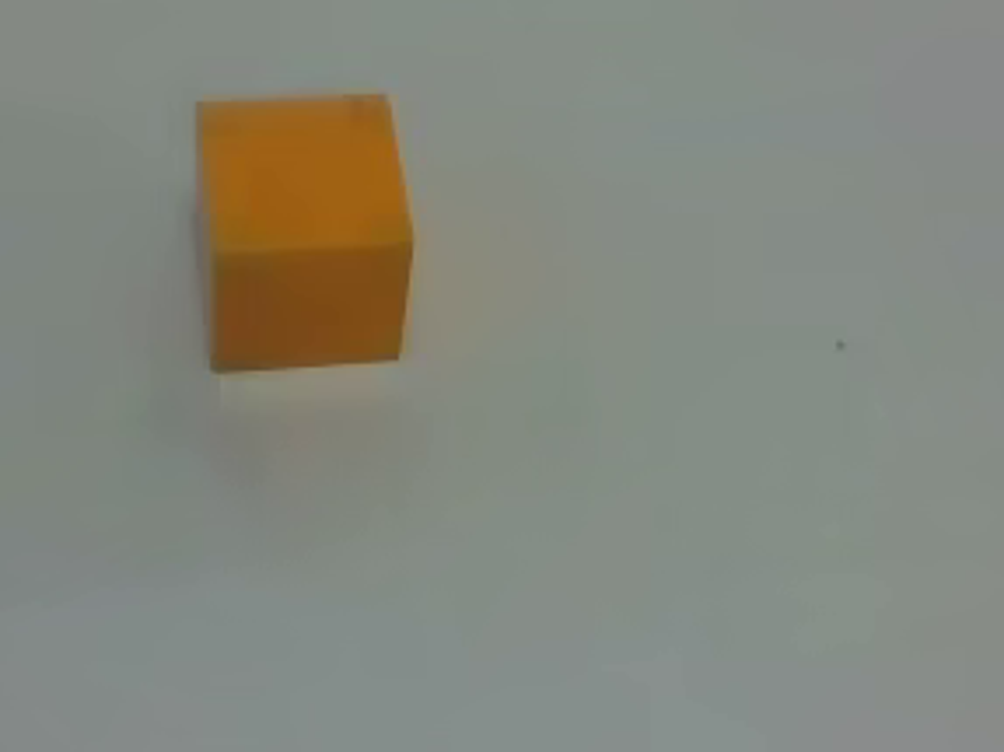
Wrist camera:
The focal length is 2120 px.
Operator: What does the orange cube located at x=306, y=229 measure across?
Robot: Somewhere near 4.0 cm.
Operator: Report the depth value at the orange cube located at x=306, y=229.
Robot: It's roughly 40.9 cm from the lens.
